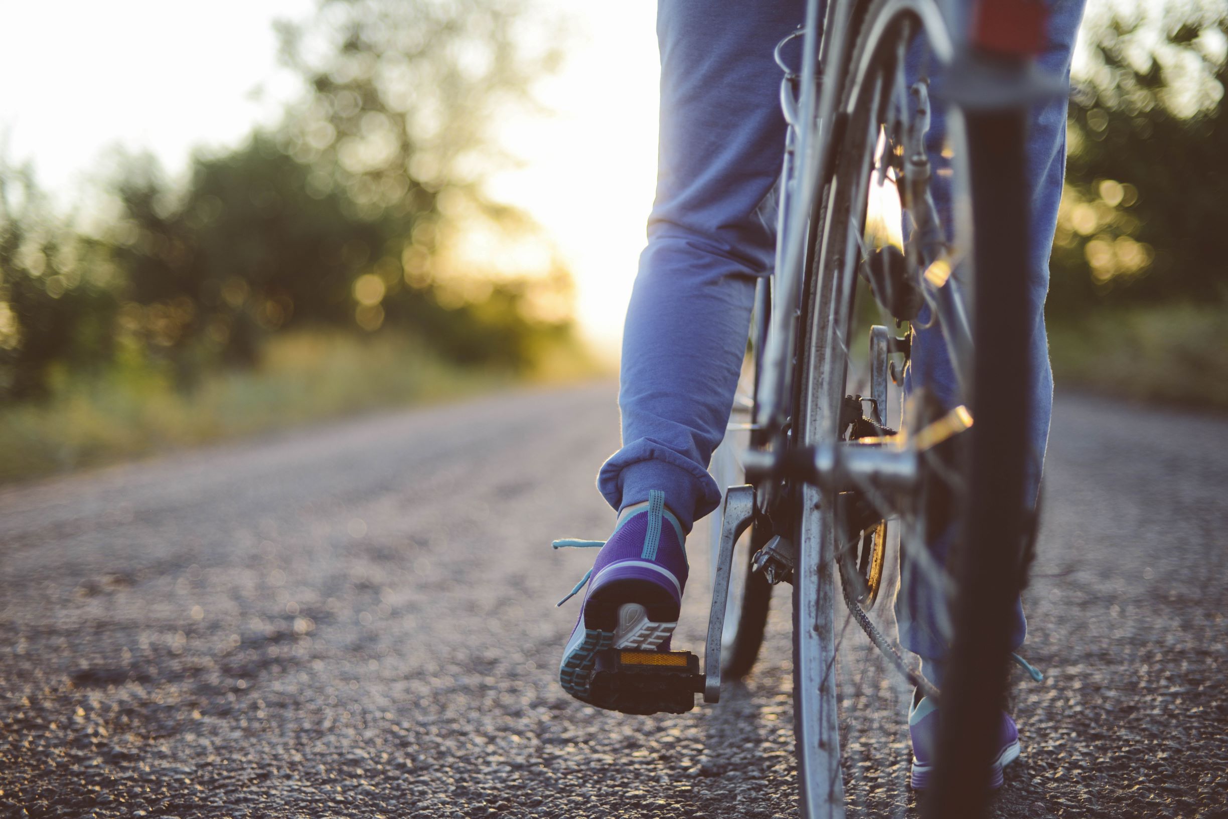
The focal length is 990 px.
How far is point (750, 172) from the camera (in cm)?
88.5
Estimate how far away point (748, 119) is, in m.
0.87
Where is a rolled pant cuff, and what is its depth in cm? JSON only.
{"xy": [661, 477], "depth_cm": 82.1}
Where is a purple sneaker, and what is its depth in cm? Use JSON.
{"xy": [628, 591], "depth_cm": 76.1}
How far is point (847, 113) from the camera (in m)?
0.74
